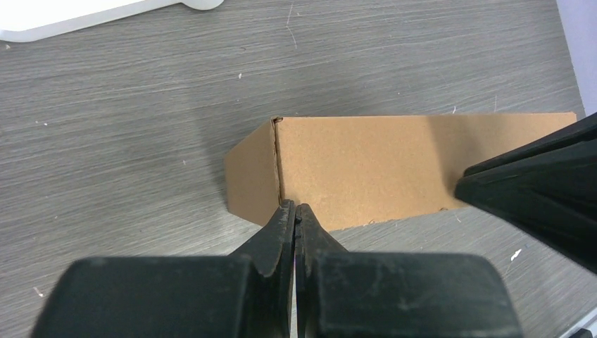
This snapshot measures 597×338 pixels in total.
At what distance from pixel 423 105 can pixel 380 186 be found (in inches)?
12.07

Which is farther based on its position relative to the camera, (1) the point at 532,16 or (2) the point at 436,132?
(1) the point at 532,16

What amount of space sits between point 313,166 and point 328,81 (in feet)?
0.804

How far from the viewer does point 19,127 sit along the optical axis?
0.261 metres

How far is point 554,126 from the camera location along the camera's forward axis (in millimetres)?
235

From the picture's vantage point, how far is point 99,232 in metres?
0.276

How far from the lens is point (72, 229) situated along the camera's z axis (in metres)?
0.269

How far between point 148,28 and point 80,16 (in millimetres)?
58

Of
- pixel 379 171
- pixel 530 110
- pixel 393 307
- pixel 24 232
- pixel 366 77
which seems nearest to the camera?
pixel 393 307

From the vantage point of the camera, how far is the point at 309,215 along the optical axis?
0.120 meters

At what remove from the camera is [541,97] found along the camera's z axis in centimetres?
52.7

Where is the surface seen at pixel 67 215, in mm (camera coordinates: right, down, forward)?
(-205, 39, 268)

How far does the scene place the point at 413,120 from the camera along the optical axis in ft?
0.607

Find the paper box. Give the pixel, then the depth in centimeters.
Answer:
(394,165), 17.5 centimeters

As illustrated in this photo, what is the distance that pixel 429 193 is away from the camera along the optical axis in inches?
7.15

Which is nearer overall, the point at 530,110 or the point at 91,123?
the point at 91,123

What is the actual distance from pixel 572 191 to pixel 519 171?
21 mm

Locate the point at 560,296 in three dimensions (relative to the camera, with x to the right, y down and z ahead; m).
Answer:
(0.434, 0.209, 0.499)
